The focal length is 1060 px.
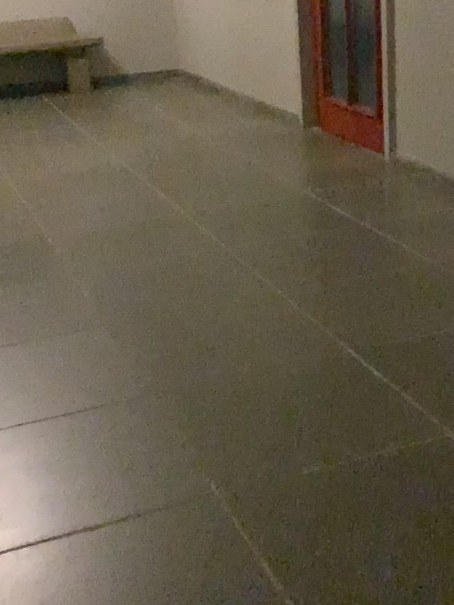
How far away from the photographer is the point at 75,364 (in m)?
3.60

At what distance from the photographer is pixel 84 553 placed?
252 centimetres

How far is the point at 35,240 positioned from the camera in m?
5.03

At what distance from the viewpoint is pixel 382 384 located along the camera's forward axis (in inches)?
128

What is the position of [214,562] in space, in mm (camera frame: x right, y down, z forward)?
(-30, 601, 2441)

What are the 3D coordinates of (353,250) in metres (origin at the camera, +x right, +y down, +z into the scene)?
(0.54, -0.22, 4.53)

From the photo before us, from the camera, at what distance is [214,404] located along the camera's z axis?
10.6 ft

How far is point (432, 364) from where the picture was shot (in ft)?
10.9

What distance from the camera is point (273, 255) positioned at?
455 centimetres

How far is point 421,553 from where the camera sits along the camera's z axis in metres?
2.39

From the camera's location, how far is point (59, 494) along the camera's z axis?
280 centimetres
